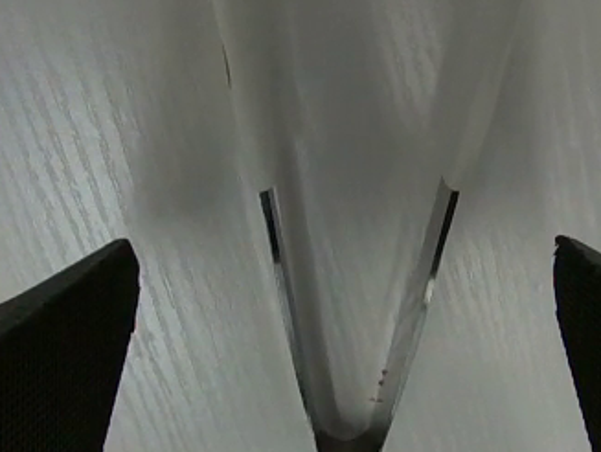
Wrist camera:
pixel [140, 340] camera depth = 7.0 inches
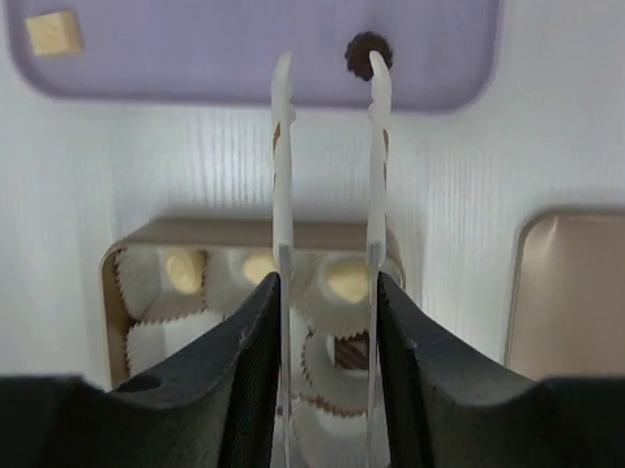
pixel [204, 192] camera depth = 13.8 inches
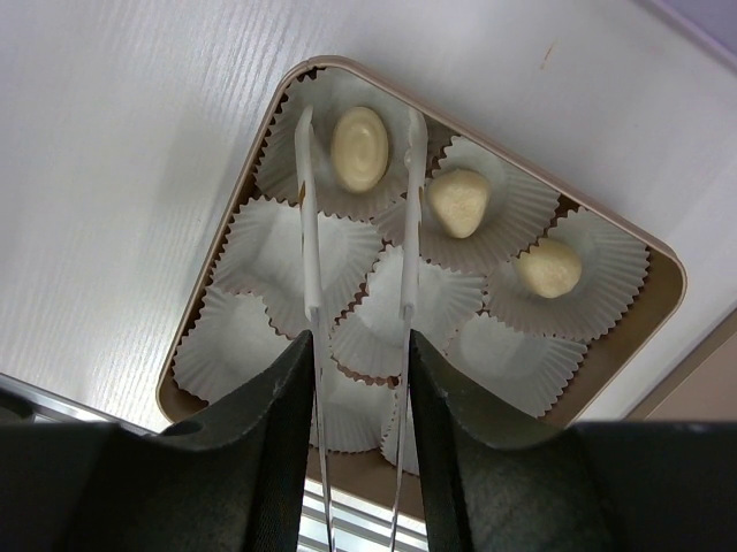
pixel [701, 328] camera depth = 10.1 inches
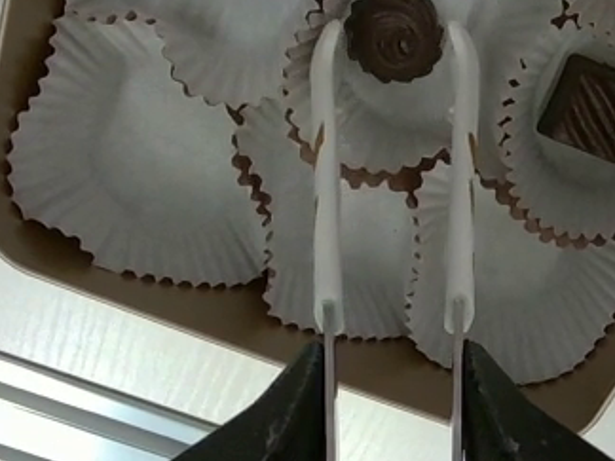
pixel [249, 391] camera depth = 11.2 inches
